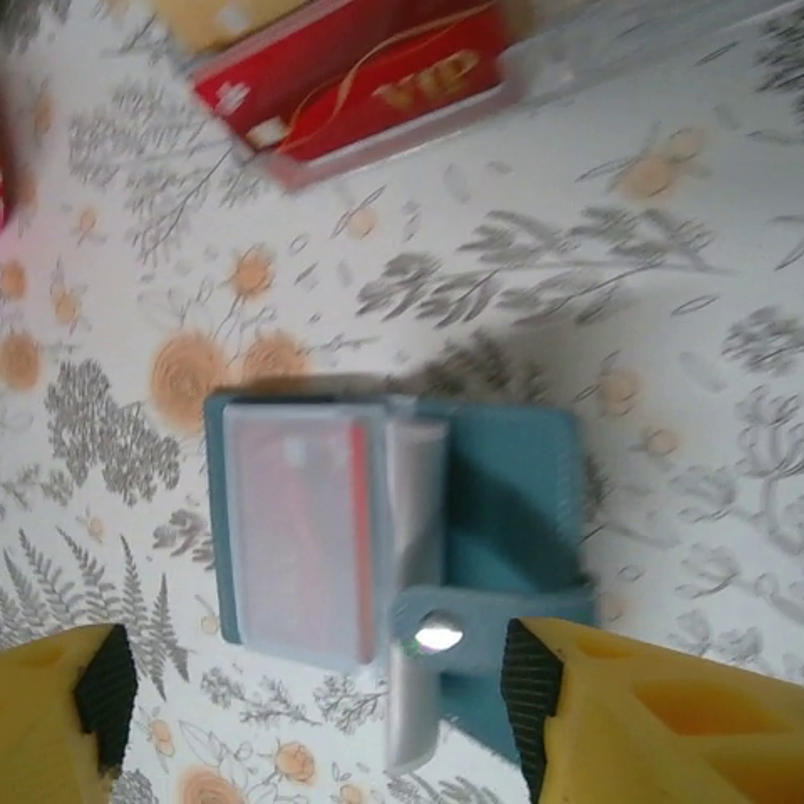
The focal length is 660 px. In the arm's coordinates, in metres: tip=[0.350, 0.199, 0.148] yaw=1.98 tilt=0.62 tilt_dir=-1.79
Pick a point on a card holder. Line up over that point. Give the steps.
Card holder: at (508, 503)
Spot straight below the gripper: (494, 501)
Gap right in the picture ≈ 0.004 m
Gap up in the picture ≈ 0.000 m
Picture right, in the arm's axes = (cos(yaw), sin(yaw)) = (cos(1.98), sin(1.98)) = (-0.398, 0.917)
Picture up, in the arm's axes = (-sin(yaw), cos(yaw)) = (-0.917, -0.398)
Move = gap right × picture right + gap up × picture up = 0.004 × (-0.398, 0.917) + 0.000 × (-0.917, -0.398) = (-0.002, 0.004) m
Goal = tip + move = (0.350, 0.199) + (-0.002, 0.004) = (0.348, 0.203) m
Distance to move = √((-0.002)² + 0.004²) = 0.004 m
Lined up to begin with (within 0.02 m)? 0.004 < 0.02, so yes
